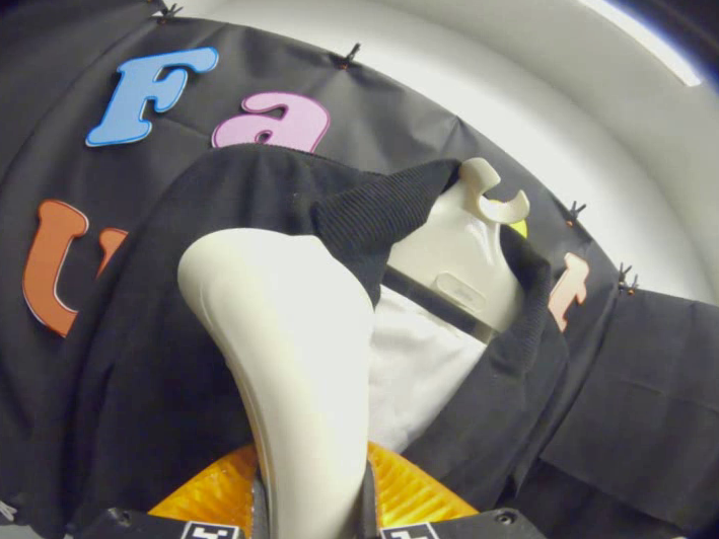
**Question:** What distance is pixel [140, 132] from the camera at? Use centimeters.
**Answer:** 51.9 centimeters

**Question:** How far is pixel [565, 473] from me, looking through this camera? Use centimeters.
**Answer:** 71.2 centimeters

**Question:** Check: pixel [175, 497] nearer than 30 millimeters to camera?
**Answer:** no

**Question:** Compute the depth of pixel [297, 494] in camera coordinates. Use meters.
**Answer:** 0.080 meters

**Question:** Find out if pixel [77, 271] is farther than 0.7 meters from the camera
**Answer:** no

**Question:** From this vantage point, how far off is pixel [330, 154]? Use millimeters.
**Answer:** 616 millimeters

